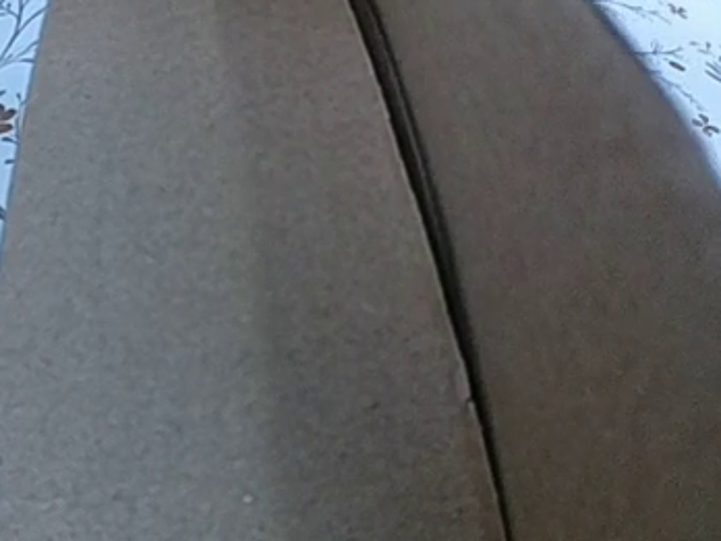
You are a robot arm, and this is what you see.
**Question:** Depth to the point at x=56, y=100, please. In m, please.
**Answer:** 0.088 m.

**Question:** how far away is the point at x=266, y=278 from the camera in this shot
In m, please.
**Answer:** 0.077 m.

**Question:** For this image, is the point at x=166, y=48 less than 0.06 m away from the camera?
**Answer:** Nope.

**Question:** Can you tell if the point at x=278, y=106 is more than 0.05 m away from the camera?
**Answer:** Yep.

**Question:** How far does the point at x=703, y=52 lie from the point of view of this shot in m?
**Answer:** 0.301 m.

**Question:** I'd like the distance from the camera to the point at x=268, y=162. In m, please.
**Answer:** 0.087 m.

**Question:** Tell me the distance from the camera to the point at x=436, y=264. In m, please.
**Answer:** 0.082 m.

**Question:** Give an estimate of the distance between the point at x=436, y=264 and the point at x=166, y=48. In m, please.
**Answer:** 0.051 m.

